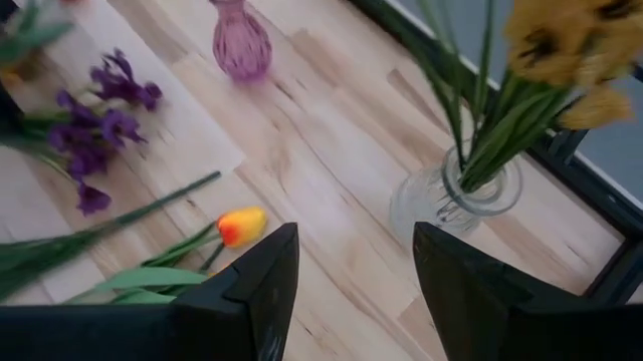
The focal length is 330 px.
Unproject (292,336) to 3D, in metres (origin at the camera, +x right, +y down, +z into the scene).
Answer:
(-0.029, 0.138, 0.288)

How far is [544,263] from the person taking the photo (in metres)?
0.313

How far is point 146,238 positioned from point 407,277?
253mm

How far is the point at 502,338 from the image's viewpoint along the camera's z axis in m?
0.060

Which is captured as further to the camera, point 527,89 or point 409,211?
point 409,211

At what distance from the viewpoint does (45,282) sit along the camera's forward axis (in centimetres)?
29.7

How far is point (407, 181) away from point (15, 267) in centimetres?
36.6

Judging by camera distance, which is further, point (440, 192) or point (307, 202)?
point (307, 202)

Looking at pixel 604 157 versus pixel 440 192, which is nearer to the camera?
pixel 440 192

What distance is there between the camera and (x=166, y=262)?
297 millimetres

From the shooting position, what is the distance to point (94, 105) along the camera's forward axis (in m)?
0.356

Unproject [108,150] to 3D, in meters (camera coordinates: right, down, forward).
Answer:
(-0.229, -0.032, 0.340)

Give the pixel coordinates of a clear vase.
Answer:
(453, 196)

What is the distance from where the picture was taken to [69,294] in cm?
29.4

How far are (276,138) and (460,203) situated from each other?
211mm

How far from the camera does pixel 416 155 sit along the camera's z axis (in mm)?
346

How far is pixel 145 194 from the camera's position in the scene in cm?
32.6

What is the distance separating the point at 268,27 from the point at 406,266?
0.318m
